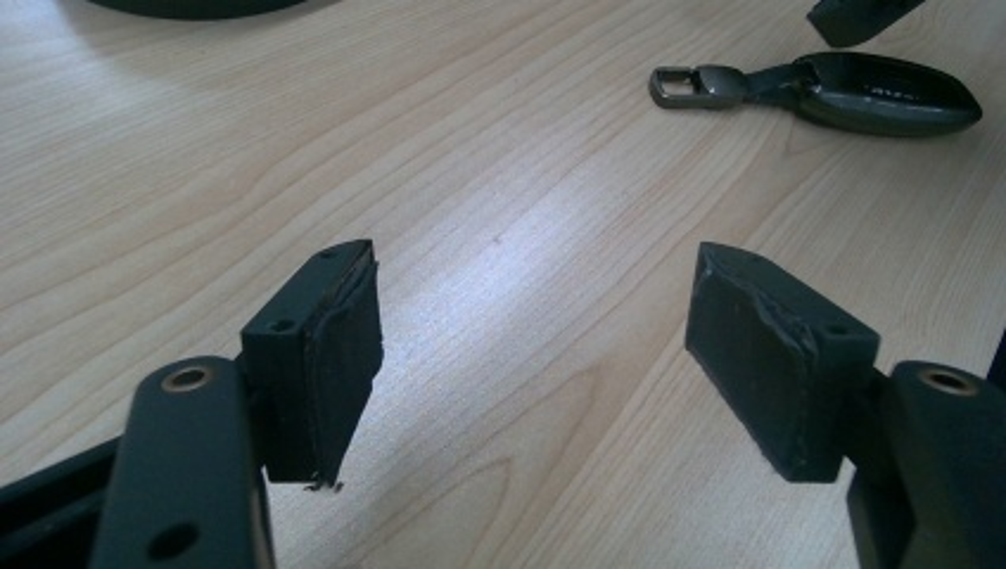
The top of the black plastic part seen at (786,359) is 0.08 metres above the tabletop.
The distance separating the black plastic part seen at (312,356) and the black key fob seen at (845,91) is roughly 0.24 metres.
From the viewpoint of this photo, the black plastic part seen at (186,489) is 0.06 metres away.
